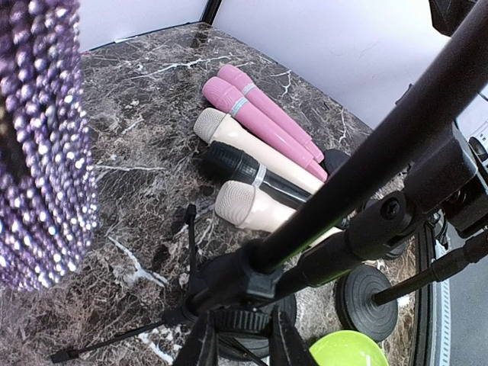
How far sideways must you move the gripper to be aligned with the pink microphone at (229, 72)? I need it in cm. 1.8 cm left.
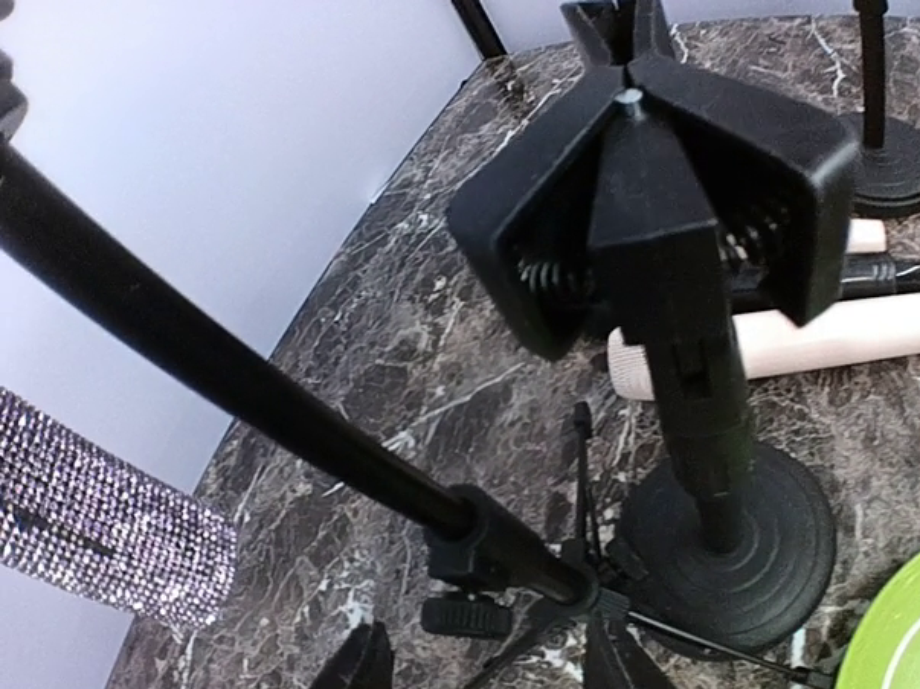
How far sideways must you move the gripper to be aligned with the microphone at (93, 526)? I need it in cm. 8.5 cm left.
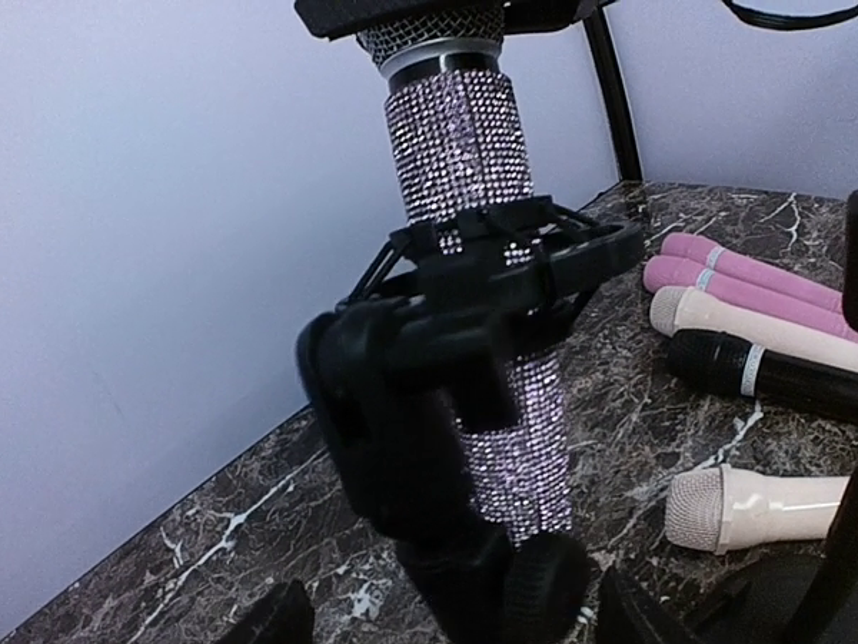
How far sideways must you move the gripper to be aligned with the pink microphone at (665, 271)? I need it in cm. 19.9 cm right.
